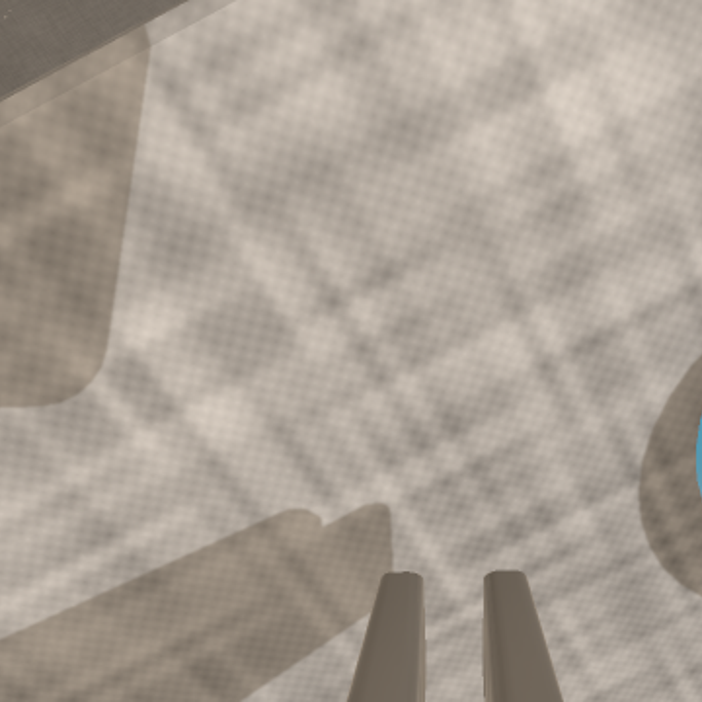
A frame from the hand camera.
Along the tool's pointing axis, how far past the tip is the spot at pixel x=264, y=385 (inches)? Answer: The spot at pixel x=264, y=385: 0.8 in.
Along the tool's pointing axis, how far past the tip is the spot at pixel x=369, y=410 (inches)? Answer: The spot at pixel x=369, y=410: 0.9 in.
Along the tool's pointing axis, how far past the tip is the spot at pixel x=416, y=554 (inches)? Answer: The spot at pixel x=416, y=554: 0.9 in.
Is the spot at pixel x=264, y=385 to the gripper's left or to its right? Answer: Left, as far as I can tell.
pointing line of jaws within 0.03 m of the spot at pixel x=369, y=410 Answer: yes
